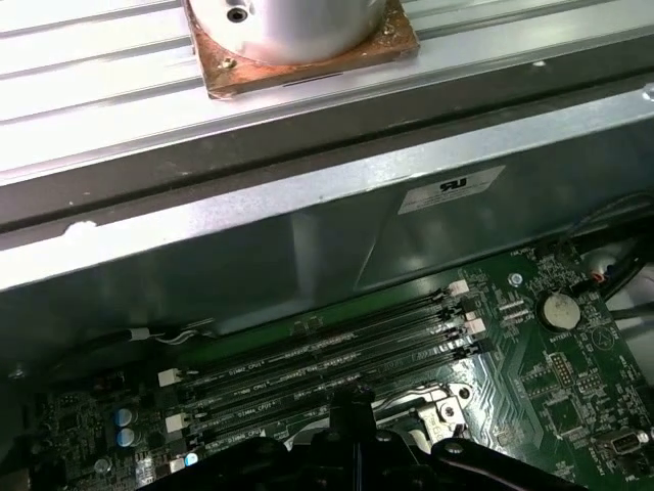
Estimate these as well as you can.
- Report the depth value at the spot at 652,349. Report lengths in centimetres.
- Approximately 23.3 cm.
- depth check: the spot at 533,216 vs the spot at 253,47, which is farther
- The spot at 253,47 is deeper.
- what's the real distance the spot at 652,349 to the spot at 635,197
Report lengths in centimetres.
- roughly 9.3 cm
- Find the real distance, not the image one, between the spot at 275,222 and the spot at 253,47. Report lengths in centimetres.
- 24.7 cm
- The spot at 393,265 — depth in centimetres?
- Maybe 18.4 cm.
- Am I right that the spot at 275,222 is closer to the camera than the spot at 635,197, or not? (Y/N)
- Y
- Camera-to-spot at 136,232 range in centimetres?
- Around 7.0 cm.
